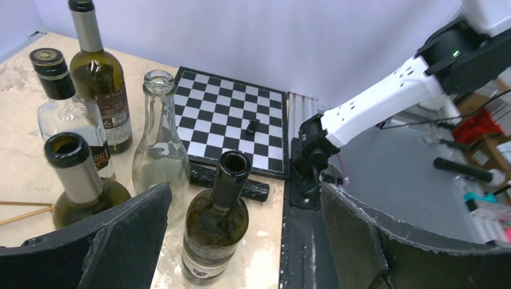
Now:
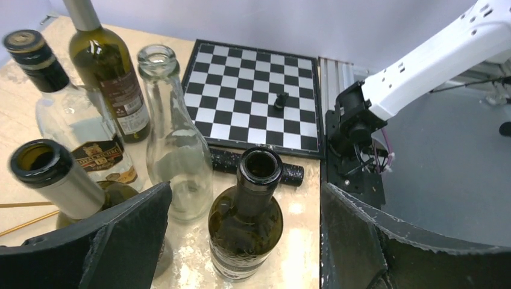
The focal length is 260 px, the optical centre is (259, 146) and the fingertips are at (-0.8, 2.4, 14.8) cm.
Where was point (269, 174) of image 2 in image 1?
[241, 169]
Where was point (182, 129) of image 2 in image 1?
[169, 141]
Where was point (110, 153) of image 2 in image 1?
[98, 158]
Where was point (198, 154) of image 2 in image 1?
[180, 165]
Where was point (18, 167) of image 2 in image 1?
[51, 149]
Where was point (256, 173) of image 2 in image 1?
[231, 168]
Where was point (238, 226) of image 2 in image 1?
[213, 217]
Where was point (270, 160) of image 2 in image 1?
[242, 160]
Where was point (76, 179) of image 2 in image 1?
[87, 168]
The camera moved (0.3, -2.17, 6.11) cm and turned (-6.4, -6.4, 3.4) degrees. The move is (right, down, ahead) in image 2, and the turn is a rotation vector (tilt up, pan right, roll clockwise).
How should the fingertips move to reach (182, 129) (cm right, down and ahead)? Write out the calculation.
Match in image 1: (169, 141)
Lens distortion: small, but the point shifts too little to triangulate reliably
Depth ≈ 26.4 cm
Right of the camera = (x − centre x) × depth / focal length = (182 − 259) × 26.4 / 260 = -7.8 cm
Down from the camera = (y − centre y) × depth / focal length = (129 − 146) × 26.4 / 260 = -1.7 cm
From the fingertips = (right, down, depth) − fingertips = (-7.8, -1.7, 26.4) − (-0.8, 2.4, 14.8) = (-7.0, -4.1, 11.6) cm
Would closing now pinch that exact spot? no
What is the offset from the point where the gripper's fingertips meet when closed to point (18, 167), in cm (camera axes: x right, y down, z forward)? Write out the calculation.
Match in image 1: (51, 149)
Lens distortion: small
With the camera's turn undone = (51, 149) rotated by (6.4, 6.4, -3.4) degrees = (94, 131)
Shift in x = 94 − 18 = 76 px
Pixels from centre = 94 − 259 = -165 px
Depth = (focal length × move right − pixels from centre × move ahead) / shift = (260 × 0.3 − (-165) × 6.11) / 76 = (78 − (-1008.15)) / 76 = 1086.15 / 76 = 14.3 cm
Right of the camera ≈ -13.4 cm
Down from the camera ≈ 1.1 cm
From the fingertips = (right, down, depth) − fingertips = (-13.4, 1.1, 14.3) − (-0.8, 2.4, 14.8) = (-12.6, -1.3, -0.5) cm
Would closing now pinch that exact spot? no
